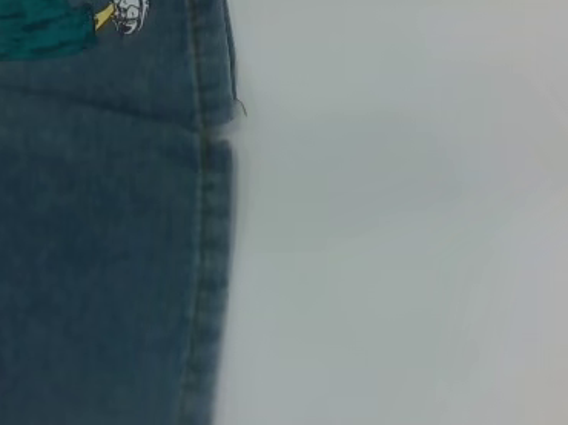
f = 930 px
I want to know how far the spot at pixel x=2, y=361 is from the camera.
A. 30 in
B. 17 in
B

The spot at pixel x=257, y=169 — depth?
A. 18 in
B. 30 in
A

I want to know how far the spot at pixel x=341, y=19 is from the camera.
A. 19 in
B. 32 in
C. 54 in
A

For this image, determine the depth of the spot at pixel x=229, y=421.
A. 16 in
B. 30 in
A

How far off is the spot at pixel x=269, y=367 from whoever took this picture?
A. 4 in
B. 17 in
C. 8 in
B

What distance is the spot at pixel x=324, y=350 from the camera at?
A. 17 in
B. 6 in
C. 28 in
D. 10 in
A

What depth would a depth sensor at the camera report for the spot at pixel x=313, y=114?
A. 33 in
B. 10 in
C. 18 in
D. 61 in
C

